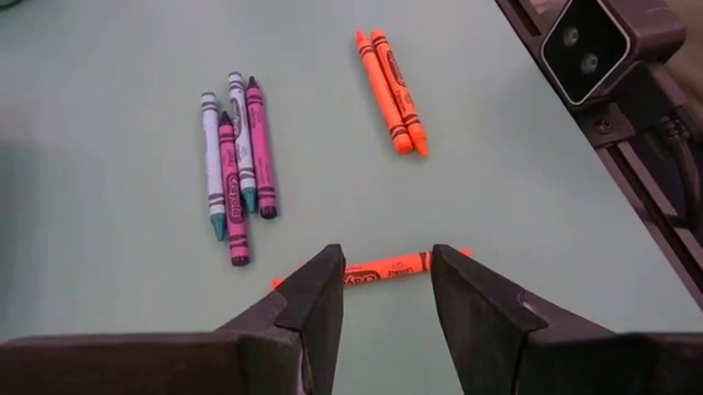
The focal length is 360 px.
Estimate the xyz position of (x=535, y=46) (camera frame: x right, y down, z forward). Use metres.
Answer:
(0.112, -0.096, 0.219)

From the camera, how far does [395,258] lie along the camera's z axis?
0.17m

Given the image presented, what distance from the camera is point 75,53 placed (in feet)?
0.79

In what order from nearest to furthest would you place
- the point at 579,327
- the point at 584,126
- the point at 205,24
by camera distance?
the point at 579,327 < the point at 584,126 < the point at 205,24

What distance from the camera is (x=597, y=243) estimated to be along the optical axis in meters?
0.17

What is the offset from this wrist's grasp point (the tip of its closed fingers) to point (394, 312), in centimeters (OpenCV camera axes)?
(0.8, 3.2, 5.4)

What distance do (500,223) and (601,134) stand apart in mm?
79

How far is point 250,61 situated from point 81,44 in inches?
4.90

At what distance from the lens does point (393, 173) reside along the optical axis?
196mm

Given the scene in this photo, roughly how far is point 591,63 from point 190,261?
226 millimetres

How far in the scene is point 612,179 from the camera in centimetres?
18.5

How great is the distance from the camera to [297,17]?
242 millimetres

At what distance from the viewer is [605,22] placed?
6.39 inches

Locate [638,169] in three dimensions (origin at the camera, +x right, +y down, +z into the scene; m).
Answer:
(0.150, -0.017, 0.185)

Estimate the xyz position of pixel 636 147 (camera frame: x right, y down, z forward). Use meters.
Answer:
(0.149, -0.029, 0.186)

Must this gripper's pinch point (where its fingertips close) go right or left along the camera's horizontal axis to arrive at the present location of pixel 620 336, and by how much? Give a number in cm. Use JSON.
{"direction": "right", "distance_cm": 2.0}

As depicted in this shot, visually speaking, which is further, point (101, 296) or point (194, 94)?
point (194, 94)

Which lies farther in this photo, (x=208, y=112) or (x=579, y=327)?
(x=208, y=112)

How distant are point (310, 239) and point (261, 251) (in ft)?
0.08

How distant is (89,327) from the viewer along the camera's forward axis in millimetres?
168

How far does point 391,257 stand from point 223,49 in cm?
17.6

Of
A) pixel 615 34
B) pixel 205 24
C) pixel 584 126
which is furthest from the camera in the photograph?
pixel 205 24

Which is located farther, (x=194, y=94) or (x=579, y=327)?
(x=194, y=94)

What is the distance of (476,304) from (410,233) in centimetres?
10.6

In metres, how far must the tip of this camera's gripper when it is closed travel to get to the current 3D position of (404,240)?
0.07

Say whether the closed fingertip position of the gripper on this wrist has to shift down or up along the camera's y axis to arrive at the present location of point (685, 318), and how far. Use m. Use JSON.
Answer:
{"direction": "down", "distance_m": 0.032}

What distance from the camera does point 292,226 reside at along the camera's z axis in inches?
7.31
